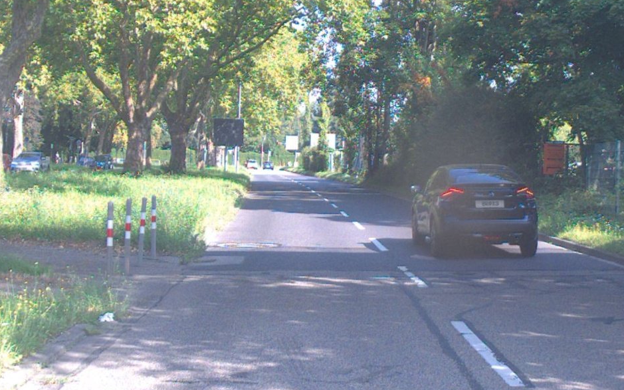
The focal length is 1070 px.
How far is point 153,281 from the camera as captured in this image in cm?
1395

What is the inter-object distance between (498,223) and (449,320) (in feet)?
22.2

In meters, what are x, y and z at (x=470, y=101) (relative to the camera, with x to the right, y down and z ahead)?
(5.18, -2.93, 34.94)

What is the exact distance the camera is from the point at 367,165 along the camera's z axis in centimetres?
6834

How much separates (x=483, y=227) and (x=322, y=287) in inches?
183

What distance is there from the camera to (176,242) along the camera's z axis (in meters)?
18.8

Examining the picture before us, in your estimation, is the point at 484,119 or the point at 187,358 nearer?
the point at 187,358

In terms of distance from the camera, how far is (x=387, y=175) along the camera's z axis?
5969 cm

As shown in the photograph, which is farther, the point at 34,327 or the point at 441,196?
the point at 441,196

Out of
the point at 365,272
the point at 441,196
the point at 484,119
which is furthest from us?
the point at 484,119

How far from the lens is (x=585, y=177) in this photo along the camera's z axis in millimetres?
27493

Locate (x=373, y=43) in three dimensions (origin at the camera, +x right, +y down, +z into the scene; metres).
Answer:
(2.94, -6.85, 50.65)

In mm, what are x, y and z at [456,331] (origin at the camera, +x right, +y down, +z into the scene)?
(1311, 1181, 9719)

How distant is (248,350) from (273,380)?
118cm

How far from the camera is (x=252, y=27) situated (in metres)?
55.2

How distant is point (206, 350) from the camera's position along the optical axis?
8852 millimetres

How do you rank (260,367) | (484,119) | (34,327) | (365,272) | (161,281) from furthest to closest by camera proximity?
(484,119)
(365,272)
(161,281)
(34,327)
(260,367)

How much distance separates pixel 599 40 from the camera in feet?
96.8

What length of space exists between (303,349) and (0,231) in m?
11.5

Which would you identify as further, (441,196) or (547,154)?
(547,154)

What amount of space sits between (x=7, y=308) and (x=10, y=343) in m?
1.52

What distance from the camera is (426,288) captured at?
1300cm

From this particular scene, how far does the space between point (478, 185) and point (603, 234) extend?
3.21 meters
